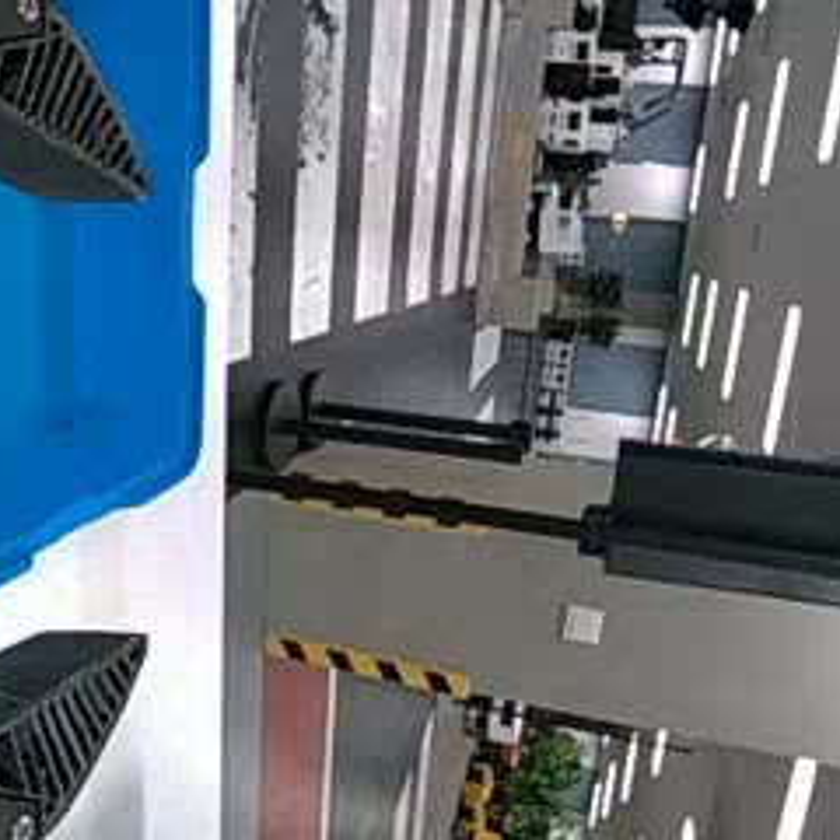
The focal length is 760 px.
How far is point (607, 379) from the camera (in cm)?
1175.8
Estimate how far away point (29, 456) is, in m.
0.437
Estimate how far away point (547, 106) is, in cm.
898.4
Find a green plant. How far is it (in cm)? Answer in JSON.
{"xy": [544, 778], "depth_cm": 968.8}
